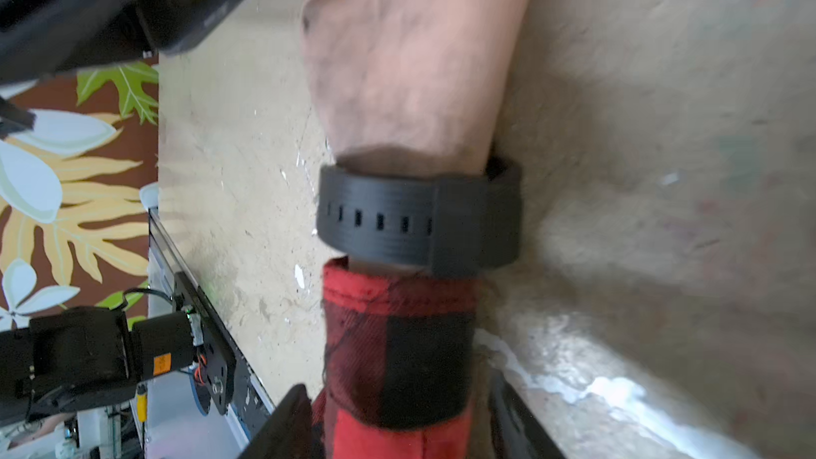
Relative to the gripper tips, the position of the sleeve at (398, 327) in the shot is higher.
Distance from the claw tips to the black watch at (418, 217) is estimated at 5.0 centimeters.
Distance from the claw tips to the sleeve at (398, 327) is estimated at 1.9 centimeters.
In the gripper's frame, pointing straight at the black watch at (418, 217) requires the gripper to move up.
